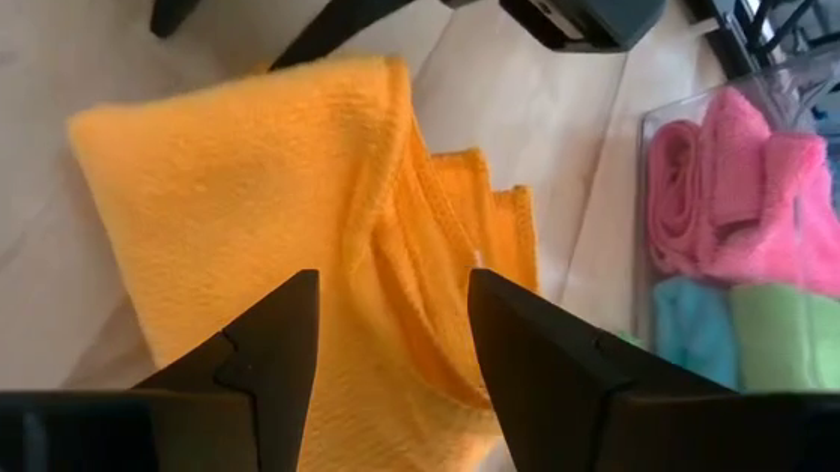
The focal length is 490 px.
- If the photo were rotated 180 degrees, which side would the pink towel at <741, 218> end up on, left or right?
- Left.
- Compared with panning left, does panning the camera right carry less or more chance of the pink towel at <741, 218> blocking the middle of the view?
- More.
